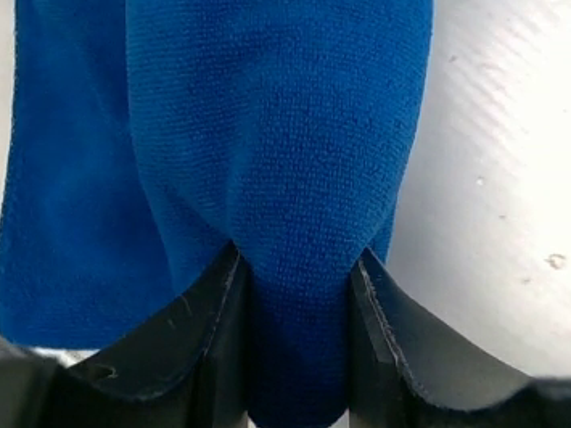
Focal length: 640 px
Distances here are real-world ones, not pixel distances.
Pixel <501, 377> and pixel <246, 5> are 81 millimetres apart.
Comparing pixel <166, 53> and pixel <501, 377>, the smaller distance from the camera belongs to pixel <501, 377>.
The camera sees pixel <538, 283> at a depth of 172 millimetres.
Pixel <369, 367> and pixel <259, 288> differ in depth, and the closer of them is pixel <369, 367>.
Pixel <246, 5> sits 120 millimetres from the camera.
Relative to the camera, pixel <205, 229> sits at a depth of 134 millimetres.
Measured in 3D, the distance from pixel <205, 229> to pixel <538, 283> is 95 millimetres.
